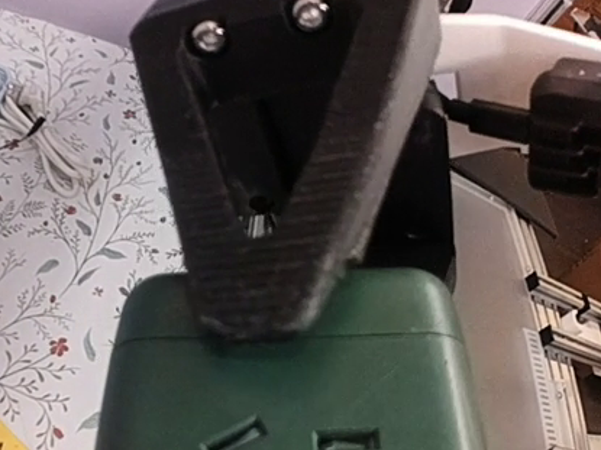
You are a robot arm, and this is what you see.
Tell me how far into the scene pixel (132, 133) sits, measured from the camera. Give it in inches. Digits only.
23.0
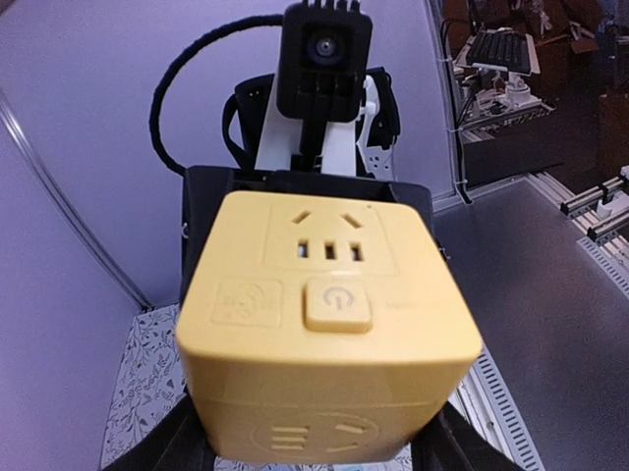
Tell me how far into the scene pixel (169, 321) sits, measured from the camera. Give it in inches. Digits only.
34.0
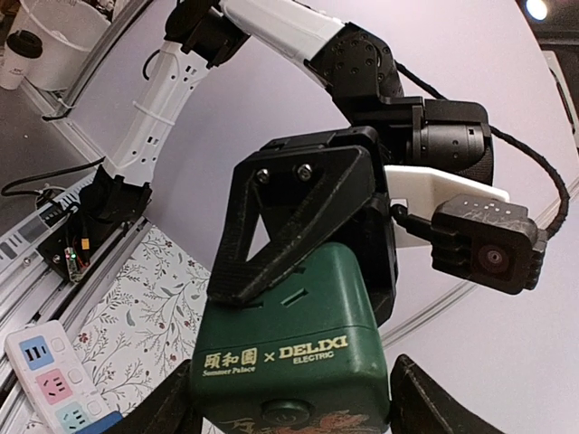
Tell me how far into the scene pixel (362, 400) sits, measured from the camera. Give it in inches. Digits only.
2.7
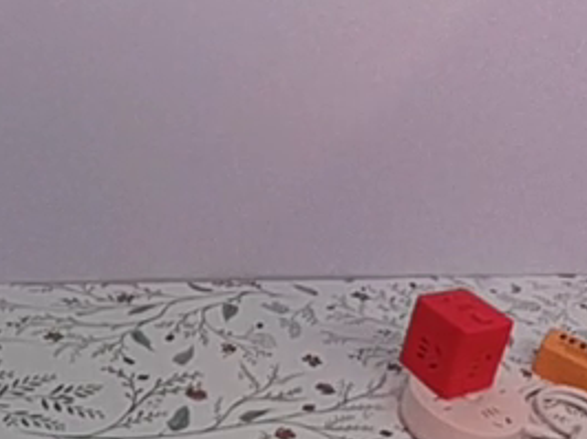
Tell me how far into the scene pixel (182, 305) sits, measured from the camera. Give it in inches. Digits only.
25.9
